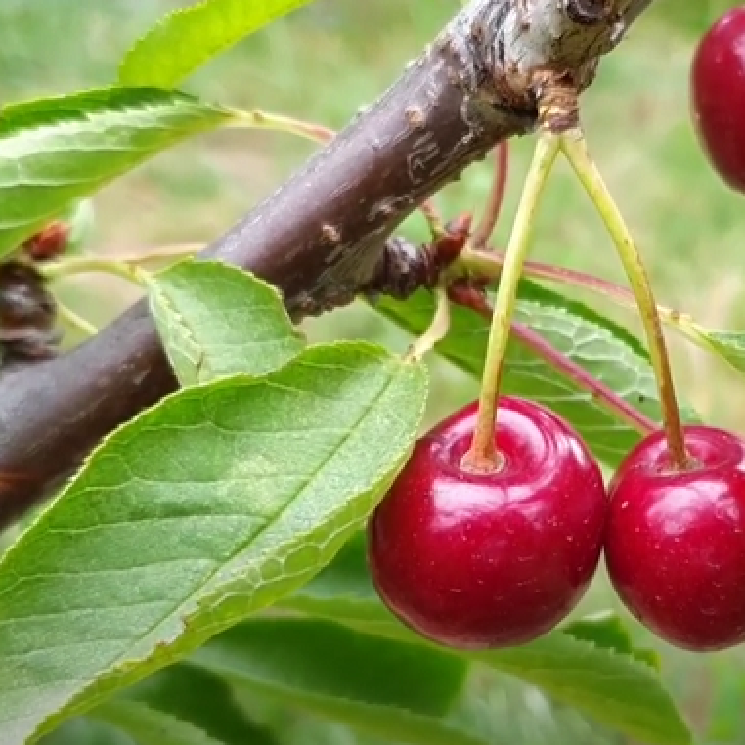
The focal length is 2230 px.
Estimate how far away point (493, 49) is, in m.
0.221
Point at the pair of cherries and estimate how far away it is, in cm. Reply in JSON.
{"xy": [575, 519], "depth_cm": 20.7}
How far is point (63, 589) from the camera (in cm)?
19.7
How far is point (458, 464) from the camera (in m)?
0.209
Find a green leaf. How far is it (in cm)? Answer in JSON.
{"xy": [536, 372], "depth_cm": 25.8}
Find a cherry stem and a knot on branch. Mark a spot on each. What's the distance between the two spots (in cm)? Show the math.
Cherry stem: at (636, 288), depth ~ 20.7 cm
Knot on branch: at (18, 313), depth ~ 26.0 cm
Gap across the image ~ 7.0 cm
Depth gap = 26.0 - 20.7 = 5.3 cm
Straight-line distance = sqrt(gap across the image**2 + depth gap**2) = sqrt(7.0**2 + 5.3**2) = 8.8 cm
